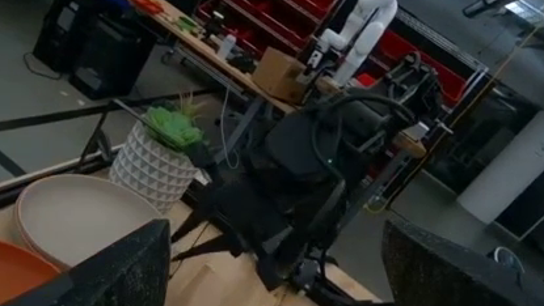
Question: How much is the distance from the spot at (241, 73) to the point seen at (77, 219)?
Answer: 2.39m.

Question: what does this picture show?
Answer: a gripper's view of a wooden table with plates and a potted plant, with black robotic gear and a cluttered workshop behind it.

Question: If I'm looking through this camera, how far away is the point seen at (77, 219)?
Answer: 0.53m.

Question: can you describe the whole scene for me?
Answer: it's a tilted view of a workshop or lab, with a light wooden table in front holding some plates and a green succulent in a white patterned pot. a black robotic-looking device sits in the middle, and dark gripper fingers poke in from the bottom. behind that there's a workbench with a cardboard box, a white robot arm and red bins or shelving.

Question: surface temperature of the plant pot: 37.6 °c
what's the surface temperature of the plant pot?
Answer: the plant pot's surface is at 37.6 °c.

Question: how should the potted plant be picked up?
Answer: grip it gently around the pot and keep it upright, without squeezing the leaves.

